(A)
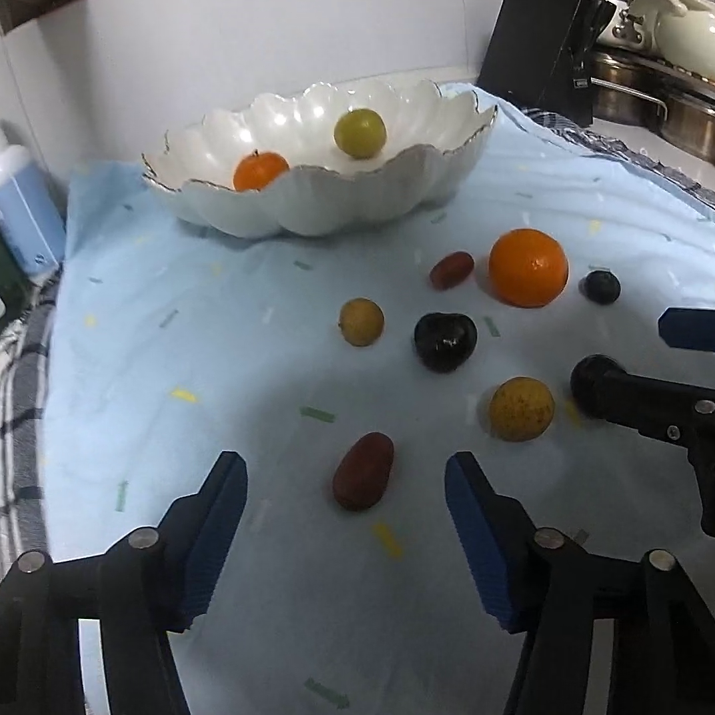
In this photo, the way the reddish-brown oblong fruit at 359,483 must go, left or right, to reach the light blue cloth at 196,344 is left.
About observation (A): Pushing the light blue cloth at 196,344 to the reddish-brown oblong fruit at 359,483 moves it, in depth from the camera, closer
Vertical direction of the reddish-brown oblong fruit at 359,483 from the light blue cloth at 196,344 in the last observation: down
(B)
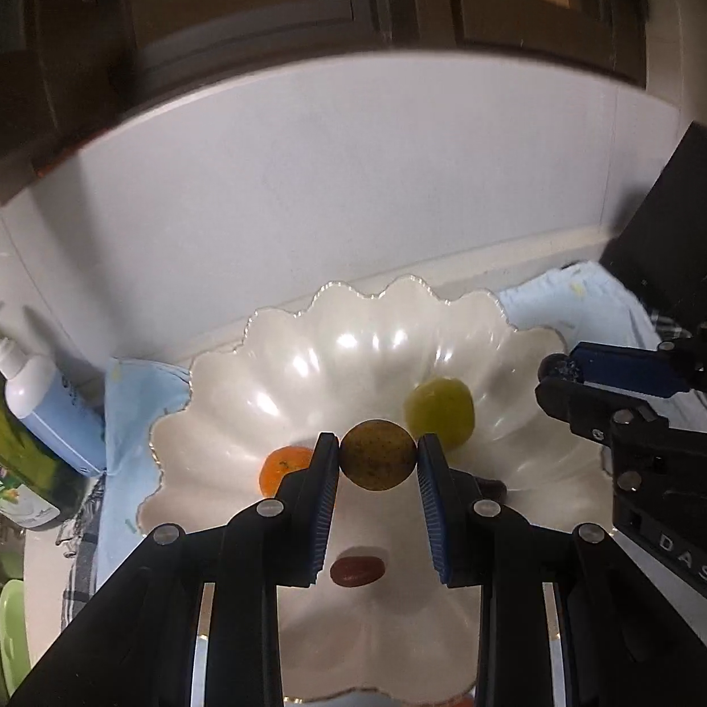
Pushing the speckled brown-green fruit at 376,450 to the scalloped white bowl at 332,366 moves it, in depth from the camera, farther
